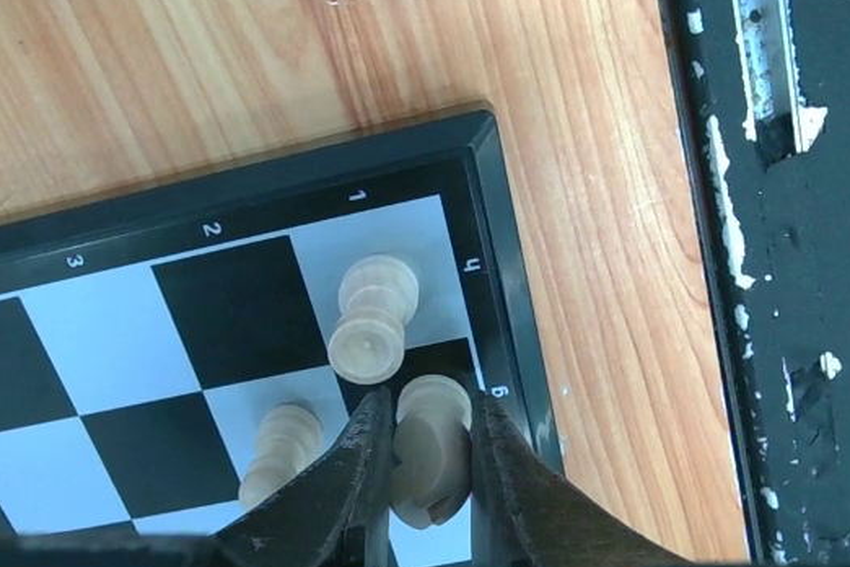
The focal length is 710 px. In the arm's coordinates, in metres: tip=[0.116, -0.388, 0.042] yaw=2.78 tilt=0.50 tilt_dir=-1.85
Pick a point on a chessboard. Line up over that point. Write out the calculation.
Chessboard: pixel (13, 378)
Where the gripper would land: (434, 406)
Gap right in the image ≈ -0.099 m
Gap up in the image ≈ -0.002 m
Image right, in the arm's axes = (cos(yaw), sin(yaw)) = (cos(2.78), sin(2.78)) = (-0.935, 0.354)
Image up, in the arm's axes = (-sin(yaw), cos(yaw)) = (-0.354, -0.935)
Move = gap right · image right + gap up · image up = -0.099 · (-0.935, 0.354) + (-0.002) · (-0.354, -0.935) = (0.093, -0.033) m
Target = tip + move = (0.116, -0.388) + (0.093, -0.033) = (0.209, -0.421) m
Distance to move = √(0.093² + (-0.033)²) = 0.099 m
Lined up before moving (within 0.02 m)? 0.099 ≥ 0.02, so no
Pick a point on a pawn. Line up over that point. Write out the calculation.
Pawn: pixel (378, 294)
Where the gripper would land: (434, 406)
Gap right in the image ≈ -0.012 m
Gap up in the image ≈ 0.025 m
Image right, in the arm's axes = (cos(yaw), sin(yaw)) = (cos(2.78), sin(2.78)) = (-0.935, 0.354)
Image up, in the arm's axes = (-sin(yaw), cos(yaw)) = (-0.354, -0.935)
Move = gap right · image right + gap up · image up = -0.012 · (-0.935, 0.354) + 0.025 · (-0.354, -0.935) = (0.002, -0.028) m
Target = tip + move = (0.116, -0.388) + (0.002, -0.028) = (0.118, -0.416) m
Distance to move = √(0.002² + (-0.028)²) = 0.028 m
Lined up before moving (within 0.02 m)? 0.028 ≥ 0.02, so no
